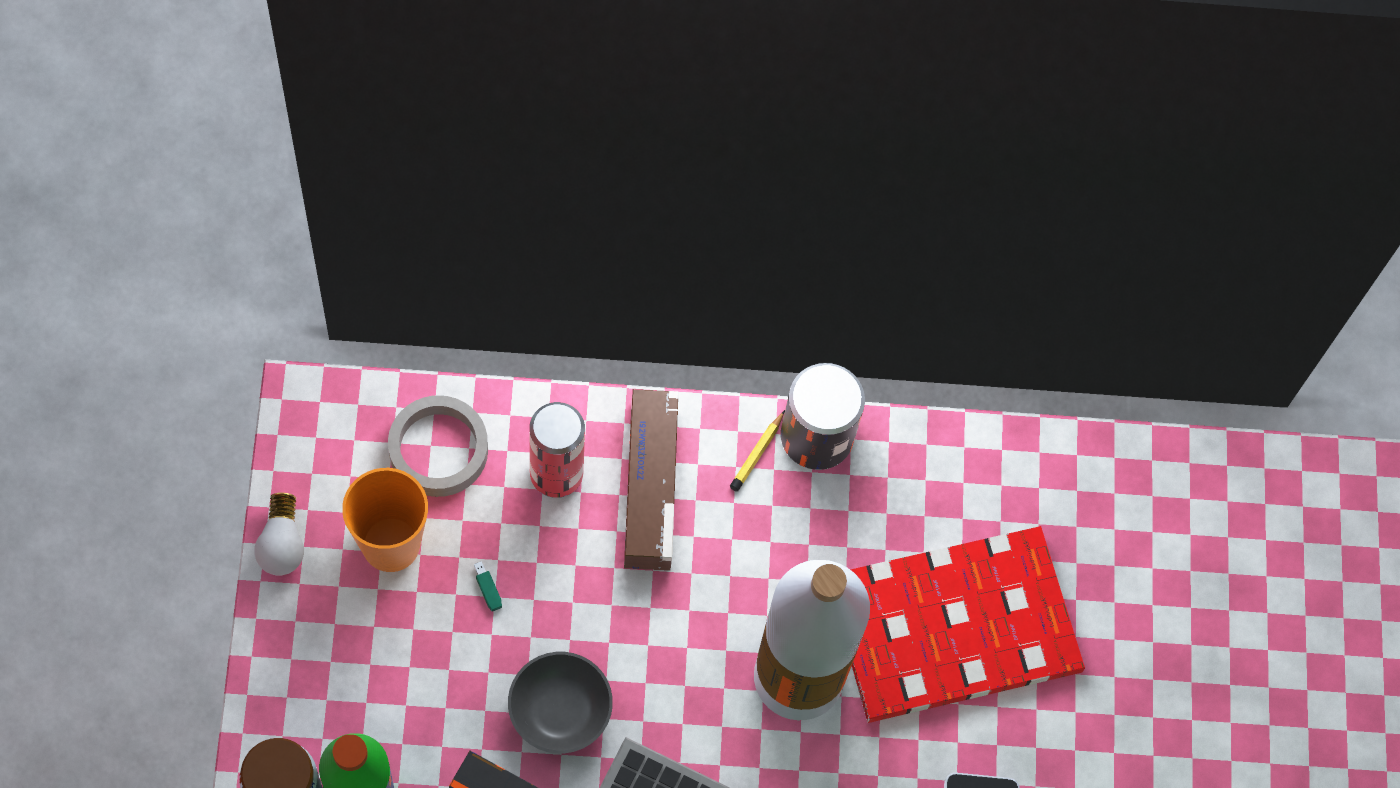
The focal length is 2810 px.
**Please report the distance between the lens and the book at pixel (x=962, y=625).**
Approx. 2.74 m.

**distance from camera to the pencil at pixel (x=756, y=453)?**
Approx. 2.80 m.

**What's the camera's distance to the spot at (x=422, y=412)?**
Approx. 2.80 m.

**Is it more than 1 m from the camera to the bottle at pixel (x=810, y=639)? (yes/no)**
Yes.

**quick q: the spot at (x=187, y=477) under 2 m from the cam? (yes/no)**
No.

